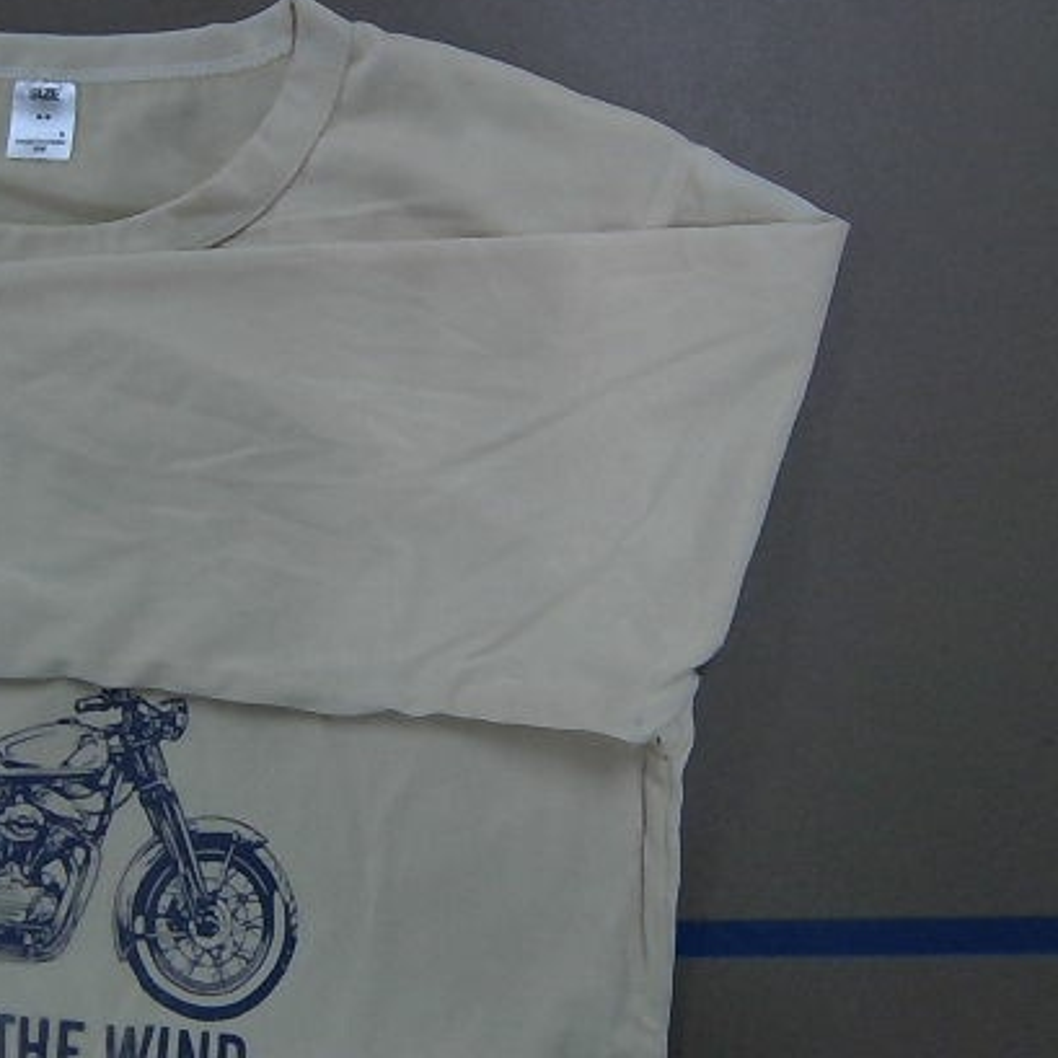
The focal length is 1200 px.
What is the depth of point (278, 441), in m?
0.359
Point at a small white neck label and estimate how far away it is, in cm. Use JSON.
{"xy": [45, 107], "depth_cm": 38.0}
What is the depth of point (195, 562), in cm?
35.4
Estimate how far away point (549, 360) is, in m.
0.355
